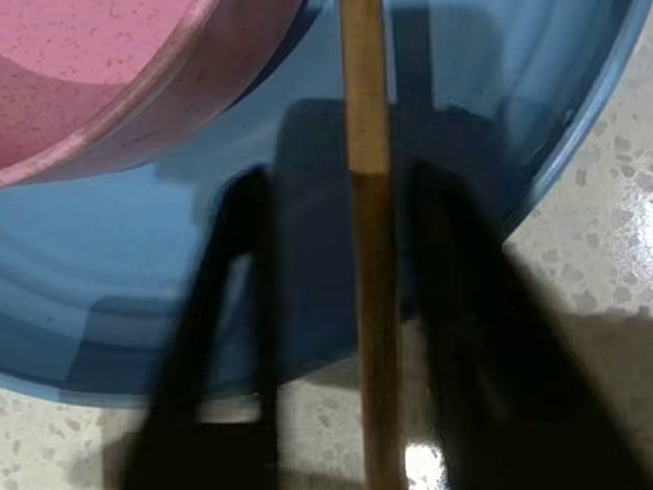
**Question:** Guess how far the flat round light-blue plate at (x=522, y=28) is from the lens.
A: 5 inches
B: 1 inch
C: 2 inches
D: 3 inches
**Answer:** A: 5 inches

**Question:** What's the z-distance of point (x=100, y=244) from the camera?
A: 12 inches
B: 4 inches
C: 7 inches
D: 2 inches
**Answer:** C: 7 inches

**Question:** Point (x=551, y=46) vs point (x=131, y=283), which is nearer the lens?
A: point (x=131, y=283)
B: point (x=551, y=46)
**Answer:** B: point (x=551, y=46)

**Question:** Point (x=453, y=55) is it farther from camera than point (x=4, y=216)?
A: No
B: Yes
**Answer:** A: No

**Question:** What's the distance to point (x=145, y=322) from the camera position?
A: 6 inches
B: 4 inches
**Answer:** A: 6 inches

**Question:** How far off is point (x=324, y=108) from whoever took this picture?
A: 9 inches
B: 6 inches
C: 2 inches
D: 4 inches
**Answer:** B: 6 inches

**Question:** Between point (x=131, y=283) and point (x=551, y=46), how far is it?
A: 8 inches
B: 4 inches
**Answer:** B: 4 inches

